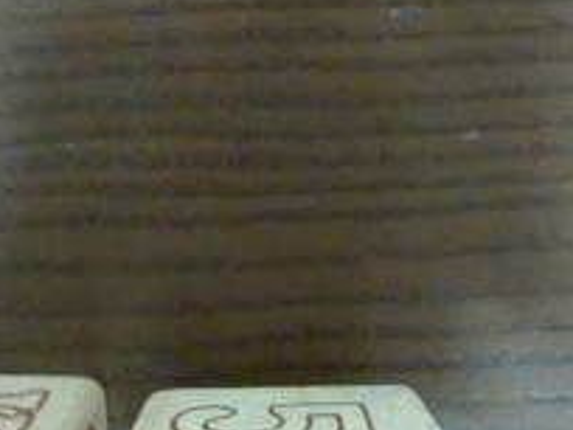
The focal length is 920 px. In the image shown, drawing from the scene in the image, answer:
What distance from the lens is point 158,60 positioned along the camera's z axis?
0.368ft

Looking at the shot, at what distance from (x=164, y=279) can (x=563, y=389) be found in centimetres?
5.3

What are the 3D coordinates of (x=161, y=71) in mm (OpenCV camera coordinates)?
(-15, -18, 112)

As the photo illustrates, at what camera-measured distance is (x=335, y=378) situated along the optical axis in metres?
0.117

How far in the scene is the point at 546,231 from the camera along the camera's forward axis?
0.117 metres

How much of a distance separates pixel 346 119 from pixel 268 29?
0.58 inches

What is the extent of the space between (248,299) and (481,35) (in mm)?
44

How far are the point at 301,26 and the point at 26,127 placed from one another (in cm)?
3.6

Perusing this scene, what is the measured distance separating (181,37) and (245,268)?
30 mm

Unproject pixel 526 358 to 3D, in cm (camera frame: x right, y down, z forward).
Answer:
(3.1, 1.8, 11.9)

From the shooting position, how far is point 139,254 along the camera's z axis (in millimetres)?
114

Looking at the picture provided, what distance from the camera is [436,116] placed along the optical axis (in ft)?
0.376

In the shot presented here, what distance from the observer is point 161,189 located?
4.48 inches

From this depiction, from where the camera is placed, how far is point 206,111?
11.3 cm

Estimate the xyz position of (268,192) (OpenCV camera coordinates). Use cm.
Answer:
(-0.2, -0.3, 11.5)

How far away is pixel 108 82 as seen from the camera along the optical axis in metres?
0.112

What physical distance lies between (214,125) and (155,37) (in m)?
0.013

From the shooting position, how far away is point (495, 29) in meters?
0.114
